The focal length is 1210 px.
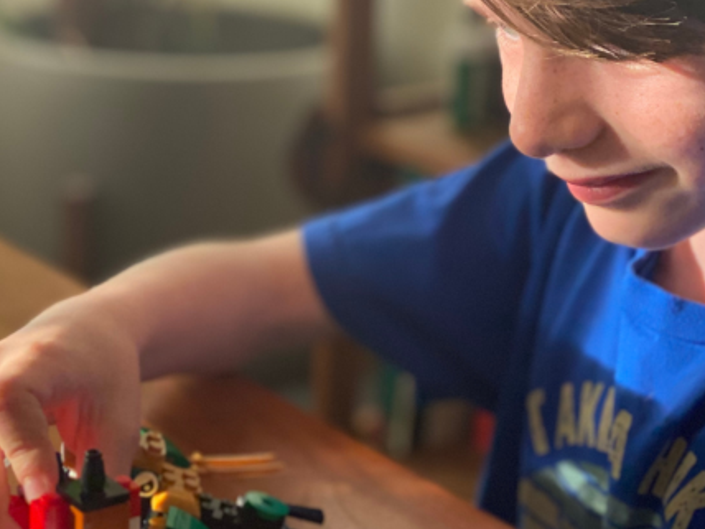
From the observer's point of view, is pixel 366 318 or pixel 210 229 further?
pixel 210 229

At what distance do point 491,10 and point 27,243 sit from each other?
1315mm

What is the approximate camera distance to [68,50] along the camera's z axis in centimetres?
172

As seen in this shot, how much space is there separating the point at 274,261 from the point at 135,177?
84 centimetres

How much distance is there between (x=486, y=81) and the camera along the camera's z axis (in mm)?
1414

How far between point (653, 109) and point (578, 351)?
261 millimetres

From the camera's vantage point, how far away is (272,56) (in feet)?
5.75

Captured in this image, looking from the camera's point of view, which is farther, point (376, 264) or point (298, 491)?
point (376, 264)

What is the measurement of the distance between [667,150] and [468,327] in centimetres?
32

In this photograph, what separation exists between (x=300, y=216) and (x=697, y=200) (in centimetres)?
121

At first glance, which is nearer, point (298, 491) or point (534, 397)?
point (298, 491)

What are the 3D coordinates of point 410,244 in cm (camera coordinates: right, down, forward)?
(4, -1, 84)

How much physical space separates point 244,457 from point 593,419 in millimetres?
217

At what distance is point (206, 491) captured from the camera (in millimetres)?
630

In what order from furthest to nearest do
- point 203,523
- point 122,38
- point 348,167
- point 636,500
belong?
point 122,38 > point 348,167 > point 636,500 > point 203,523

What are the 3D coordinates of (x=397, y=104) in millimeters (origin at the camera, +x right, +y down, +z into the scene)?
(57, -199, 1503)

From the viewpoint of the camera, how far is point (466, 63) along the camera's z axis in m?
1.40

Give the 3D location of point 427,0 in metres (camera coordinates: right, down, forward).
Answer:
(0.12, -0.43, 1.99)

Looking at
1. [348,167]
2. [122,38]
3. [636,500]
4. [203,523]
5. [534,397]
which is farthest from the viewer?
[122,38]

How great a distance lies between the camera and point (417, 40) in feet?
6.65

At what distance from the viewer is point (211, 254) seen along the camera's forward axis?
0.82 meters

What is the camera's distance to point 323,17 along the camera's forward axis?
200 centimetres

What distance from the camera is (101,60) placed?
1648mm
